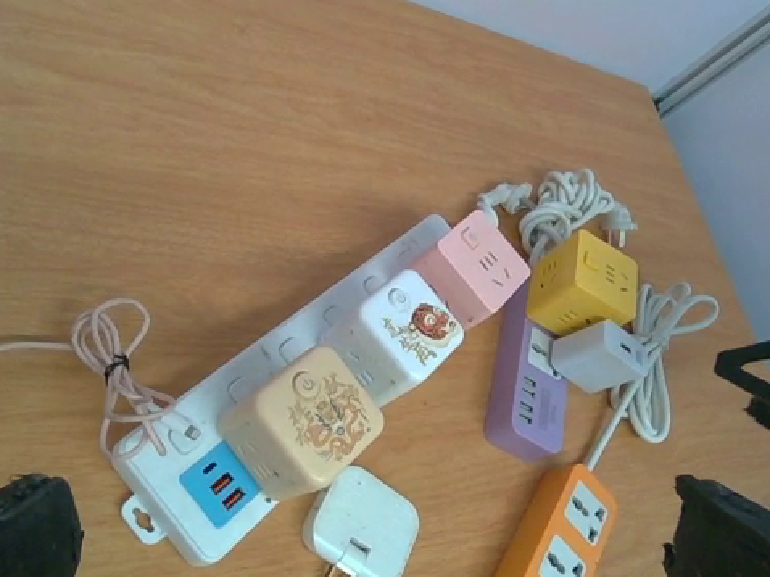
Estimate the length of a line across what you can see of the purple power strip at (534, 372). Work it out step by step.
True size ≈ 5.0 cm
Opposite edges: (495, 368), (559, 375)
Size in the image = √((559 − 495)² + (375 − 368)²) = 64 px
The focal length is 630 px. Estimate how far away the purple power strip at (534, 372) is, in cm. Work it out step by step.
Depth = focal length × true size ÷ size in the image = 630 × 5.0 ÷ 64 = 49.2 cm
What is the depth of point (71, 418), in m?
0.33
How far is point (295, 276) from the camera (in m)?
0.44
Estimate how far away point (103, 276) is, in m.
0.38
